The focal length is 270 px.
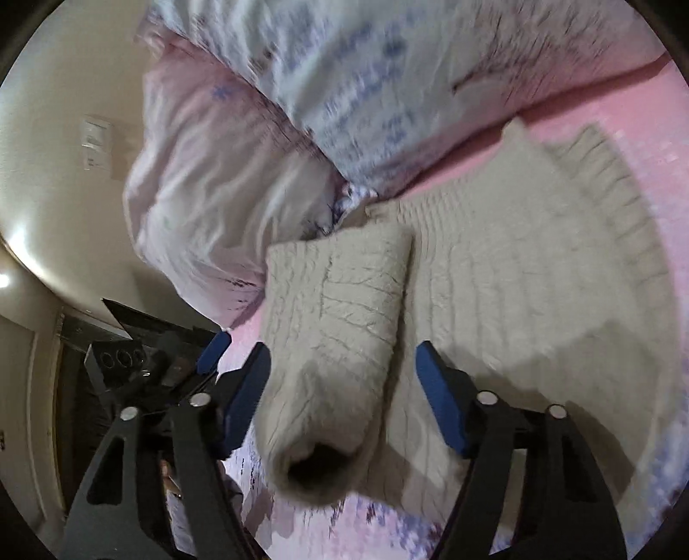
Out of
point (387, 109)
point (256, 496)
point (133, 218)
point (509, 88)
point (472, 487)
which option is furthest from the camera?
point (133, 218)

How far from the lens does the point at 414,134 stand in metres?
0.164

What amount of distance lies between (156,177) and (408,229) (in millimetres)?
315

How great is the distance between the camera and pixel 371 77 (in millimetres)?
136

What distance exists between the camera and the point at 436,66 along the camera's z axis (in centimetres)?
11.3

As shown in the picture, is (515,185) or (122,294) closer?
(515,185)

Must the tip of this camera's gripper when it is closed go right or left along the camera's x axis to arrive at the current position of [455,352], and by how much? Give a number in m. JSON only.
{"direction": "right", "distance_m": 0.059}

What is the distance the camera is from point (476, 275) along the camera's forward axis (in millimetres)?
138

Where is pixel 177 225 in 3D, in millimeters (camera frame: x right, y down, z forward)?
(-222, -76, 299)

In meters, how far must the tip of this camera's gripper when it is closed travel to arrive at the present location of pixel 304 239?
0.196

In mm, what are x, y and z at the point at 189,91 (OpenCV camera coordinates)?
(-164, -203, 190)

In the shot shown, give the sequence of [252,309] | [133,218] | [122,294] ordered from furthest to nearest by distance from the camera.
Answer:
[122,294]
[252,309]
[133,218]

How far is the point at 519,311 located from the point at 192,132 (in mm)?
320

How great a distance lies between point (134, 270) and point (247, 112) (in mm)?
916

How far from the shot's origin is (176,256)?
13.84 inches

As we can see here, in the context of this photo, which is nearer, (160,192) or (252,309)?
(160,192)

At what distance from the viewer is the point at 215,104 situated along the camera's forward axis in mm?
203

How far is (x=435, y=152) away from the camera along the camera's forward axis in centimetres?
17.6

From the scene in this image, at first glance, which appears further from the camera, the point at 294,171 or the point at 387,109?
the point at 294,171

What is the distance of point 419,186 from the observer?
207 mm

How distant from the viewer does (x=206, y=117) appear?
0.682 ft

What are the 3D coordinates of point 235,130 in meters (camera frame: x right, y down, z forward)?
(-0.110, -0.156, 0.222)

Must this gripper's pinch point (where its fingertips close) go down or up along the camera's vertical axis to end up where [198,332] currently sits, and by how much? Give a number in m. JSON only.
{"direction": "down", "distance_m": 0.162}

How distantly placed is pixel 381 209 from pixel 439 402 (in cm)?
17.8

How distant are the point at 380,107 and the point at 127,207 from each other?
1.371 ft

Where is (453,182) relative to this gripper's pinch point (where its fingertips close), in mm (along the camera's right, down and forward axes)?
(80, -110, 43)

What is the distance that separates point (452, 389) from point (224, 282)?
1.304ft
